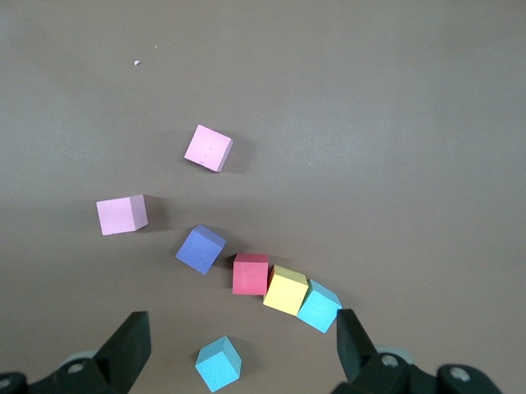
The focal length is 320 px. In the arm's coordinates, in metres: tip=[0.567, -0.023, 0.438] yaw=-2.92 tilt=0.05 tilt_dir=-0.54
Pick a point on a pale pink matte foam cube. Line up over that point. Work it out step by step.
Pale pink matte foam cube: at (121, 215)
Where the gripper would land: (266, 211)
Error right in the picture ≈ -0.248 m
Error up in the picture ≈ 0.004 m
Picture right, in the arm's axes = (cos(yaw), sin(yaw)) = (cos(-2.92), sin(-2.92)) = (-0.976, -0.220)
Picture up, in the arm's axes = (-sin(yaw), cos(yaw)) = (0.220, -0.976)
Move = error right × picture right + error up × picture up = -0.248 × (-0.976, -0.220) + 0.004 × (0.220, -0.976) = (0.243, 0.051) m
Target = tip + move = (0.567, -0.023) + (0.243, 0.051) = (0.810, 0.028) m
Length of the move = √(0.243² + 0.051²) = 0.248 m
Lined up before moving (within 0.02 m)? 0.248 ≥ 0.02, so no
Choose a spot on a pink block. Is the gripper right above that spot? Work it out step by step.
Pink block: at (209, 148)
Where the gripper would land: (266, 211)
Error right in the picture ≈ -0.093 m
Error up in the picture ≈ 0.115 m
Picture right, in the arm's axes = (cos(yaw), sin(yaw)) = (cos(-2.92), sin(-2.92)) = (-0.976, -0.220)
Picture up, in the arm's axes = (-sin(yaw), cos(yaw)) = (0.220, -0.976)
Move = error right × picture right + error up × picture up = -0.093 × (-0.976, -0.220) + 0.115 × (0.220, -0.976) = (0.116, -0.092) m
Target = tip + move = (0.567, -0.023) + (0.116, -0.092) = (0.683, -0.115) m
Length of the move = √(0.116² + (-0.092)²) = 0.148 m
Lined up (within 0.02 m)? 0.148 ≥ 0.02, so no
